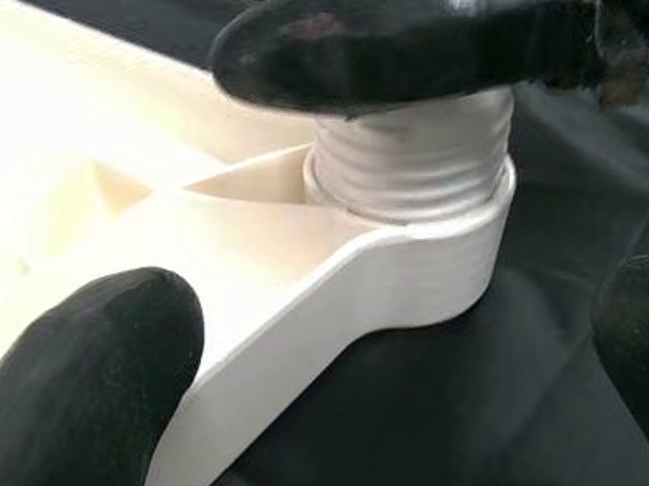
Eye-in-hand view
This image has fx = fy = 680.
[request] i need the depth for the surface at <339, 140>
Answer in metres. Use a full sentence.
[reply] The surface at <339, 140> has a depth from the camera of 0.155 metres.
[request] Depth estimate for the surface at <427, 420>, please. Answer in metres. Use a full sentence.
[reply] The surface at <427, 420> has a depth from the camera of 0.163 metres.
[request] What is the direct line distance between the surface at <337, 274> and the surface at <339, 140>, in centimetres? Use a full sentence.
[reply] The 3D distance between the surface at <337, 274> and the surface at <339, 140> comes to 3.1 centimetres.
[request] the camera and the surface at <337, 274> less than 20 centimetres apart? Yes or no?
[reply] yes
